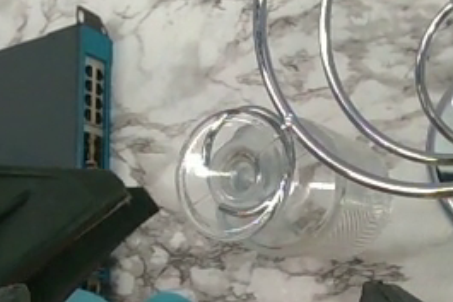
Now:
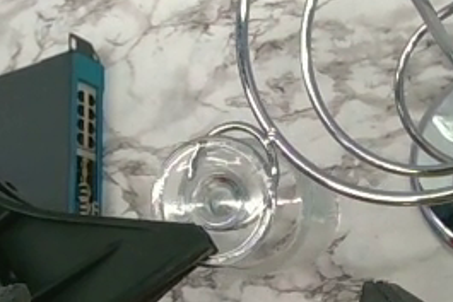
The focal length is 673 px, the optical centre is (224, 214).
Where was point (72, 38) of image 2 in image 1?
[80, 10]
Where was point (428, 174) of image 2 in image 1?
[447, 163]
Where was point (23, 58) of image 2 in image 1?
[29, 31]
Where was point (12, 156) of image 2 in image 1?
[19, 131]
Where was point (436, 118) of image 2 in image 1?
out of view
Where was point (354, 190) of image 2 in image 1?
[374, 181]
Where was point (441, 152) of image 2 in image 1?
out of view
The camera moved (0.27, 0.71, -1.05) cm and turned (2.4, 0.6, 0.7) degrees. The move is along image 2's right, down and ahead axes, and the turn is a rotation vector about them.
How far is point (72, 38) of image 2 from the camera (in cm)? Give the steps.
In image 1: (80, 10)
Lens distortion: small
Without the rotation = (80, 10) rotated by (-2.4, -0.6, -0.7) degrees = (72, 42)
Parallax in y = 42 - 38 = 4 px, too small to triangulate
Depth ≈ 64.3 cm
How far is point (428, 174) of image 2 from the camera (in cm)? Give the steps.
In image 1: (447, 163)
Lens distortion: small
Without the rotation = (447, 163) rotated by (-2.4, -0.6, -0.7) degrees = (438, 189)
Parallax in y = 189 - 174 = 15 px
Pixels from centre = 189 - 214 = -25 px
Depth = (focal length * move down - pixels from centre * move ahead) / parallax = (673 * 0.71 - (-25) * (-1.05)) / 15 = (477.83 - 26.25) / 15 = 451.58 / 15 = 30.1 cm
